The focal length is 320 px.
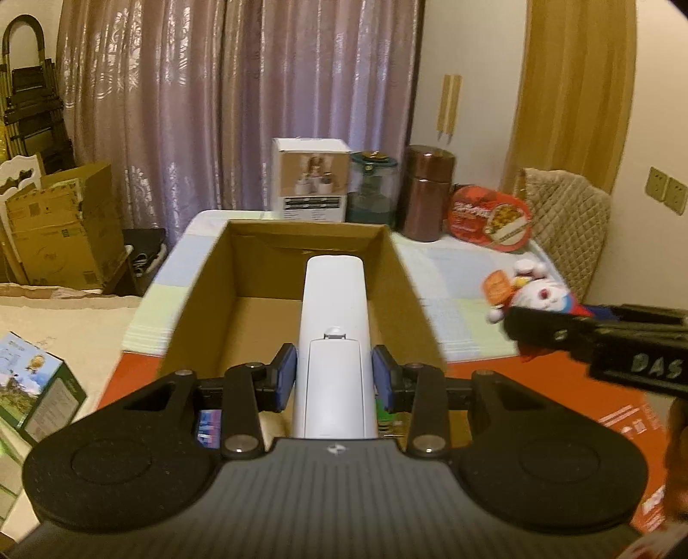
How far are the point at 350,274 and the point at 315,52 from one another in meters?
1.379

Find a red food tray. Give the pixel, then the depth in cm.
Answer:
(490, 218), 65.4 cm

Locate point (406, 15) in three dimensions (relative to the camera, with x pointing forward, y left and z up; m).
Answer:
(1.087, -0.321, 1.170)

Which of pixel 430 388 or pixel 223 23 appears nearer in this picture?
pixel 430 388

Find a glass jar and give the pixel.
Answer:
(371, 189)

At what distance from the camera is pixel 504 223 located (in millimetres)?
644

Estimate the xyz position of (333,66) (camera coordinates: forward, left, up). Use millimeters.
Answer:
(1222, 10, 920)

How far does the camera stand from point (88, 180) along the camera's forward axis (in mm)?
761

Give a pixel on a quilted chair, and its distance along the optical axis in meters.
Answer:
[568,228], 0.741 meters

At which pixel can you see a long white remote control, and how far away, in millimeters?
(334,330), 152 millimeters

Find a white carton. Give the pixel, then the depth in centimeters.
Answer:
(310, 185), 57.2 centimeters

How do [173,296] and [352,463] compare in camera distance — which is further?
[173,296]

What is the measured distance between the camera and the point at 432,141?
1.156 meters

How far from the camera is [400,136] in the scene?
1416 mm

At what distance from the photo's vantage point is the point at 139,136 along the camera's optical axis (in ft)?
4.141

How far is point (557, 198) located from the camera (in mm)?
700

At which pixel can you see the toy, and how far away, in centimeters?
(537, 291), 15.3 centimeters

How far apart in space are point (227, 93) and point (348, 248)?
3.813 feet

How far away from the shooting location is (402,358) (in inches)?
12.79

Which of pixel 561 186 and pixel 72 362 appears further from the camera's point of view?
pixel 561 186

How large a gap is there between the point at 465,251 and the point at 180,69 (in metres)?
1.409

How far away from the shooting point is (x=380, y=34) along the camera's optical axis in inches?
45.23

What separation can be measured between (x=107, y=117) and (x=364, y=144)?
1.324 metres
